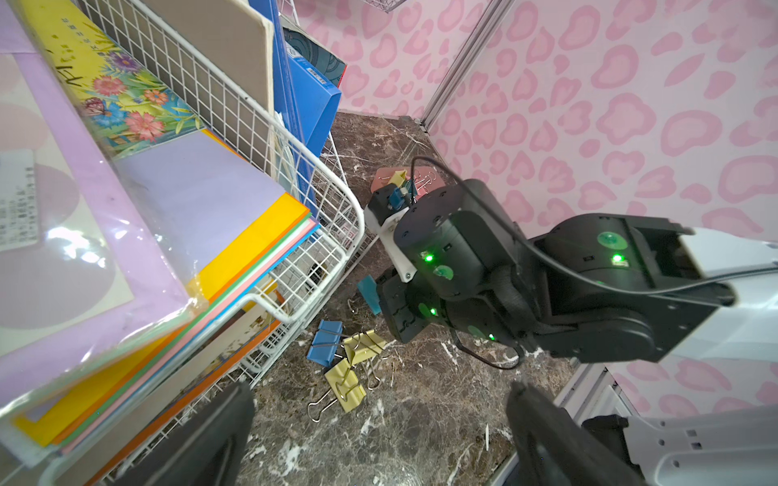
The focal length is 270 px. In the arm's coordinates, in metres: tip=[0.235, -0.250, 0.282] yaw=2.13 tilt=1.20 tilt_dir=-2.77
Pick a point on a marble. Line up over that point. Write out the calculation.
Marble: at (411, 438)
Where the gripper would land: (266, 453)
Offset right in the picture ≈ 0.177 m
Offset up in the picture ≈ 0.020 m
Picture right, in the arm's axes = (cos(yaw), sin(yaw)) = (cos(2.13), sin(2.13)) = (-0.531, 0.848)
Picture up, in the arm's axes = (-sin(yaw), cos(yaw)) = (-0.848, -0.531)
Move = offset right * picture right + offset up * picture up = 0.177 * (-0.531, 0.848) + 0.020 * (-0.848, -0.531) = (-0.111, 0.139) m
Goal = tip + move = (0.235, -0.250) + (-0.111, 0.139) = (0.124, -0.111) m
Length of the move = sqrt((-0.111)^2 + 0.139^2) = 0.178 m
Already lined up (within 0.02 m)? 0.178 >= 0.02, so no
